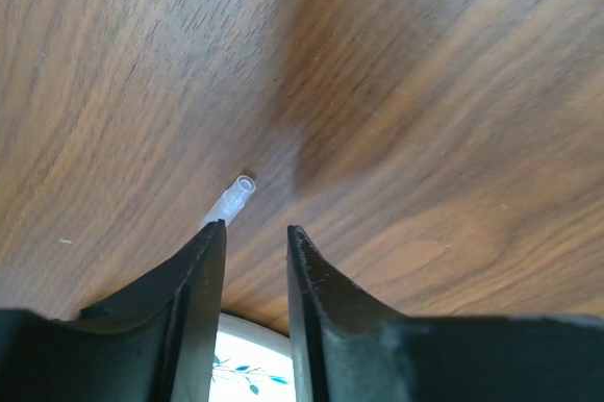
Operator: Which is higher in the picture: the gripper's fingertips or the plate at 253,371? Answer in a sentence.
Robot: In the picture, the gripper's fingertips appear higher than the plate at 253,371.
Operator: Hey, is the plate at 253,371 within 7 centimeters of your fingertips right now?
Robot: no
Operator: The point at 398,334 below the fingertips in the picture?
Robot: Yes.
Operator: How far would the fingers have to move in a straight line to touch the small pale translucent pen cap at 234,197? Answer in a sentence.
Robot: From the end effector fingertips to the small pale translucent pen cap at 234,197 it is 2.0 centimeters.
